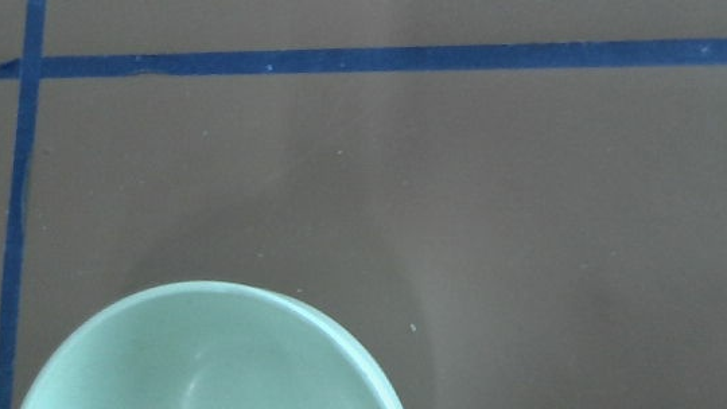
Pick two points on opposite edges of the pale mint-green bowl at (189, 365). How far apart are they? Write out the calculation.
Real size ≈ 11.3 cm
Edges: (45, 366), (377, 366)
Size in pixels = 377 - 45 = 332 px
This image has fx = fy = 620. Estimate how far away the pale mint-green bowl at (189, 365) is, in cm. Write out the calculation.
Distance from the camera = focal length · real size / size in pixels = 620 · 11.3 / 332 = 21.1 cm
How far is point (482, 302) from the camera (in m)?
0.229
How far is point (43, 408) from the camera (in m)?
0.211
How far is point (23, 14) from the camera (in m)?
0.277
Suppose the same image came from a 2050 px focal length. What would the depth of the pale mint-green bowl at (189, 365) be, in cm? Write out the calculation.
Distance from the camera = focal length · real size / size in pixels = 2050 · 11.3 / 332 = 69.8 cm
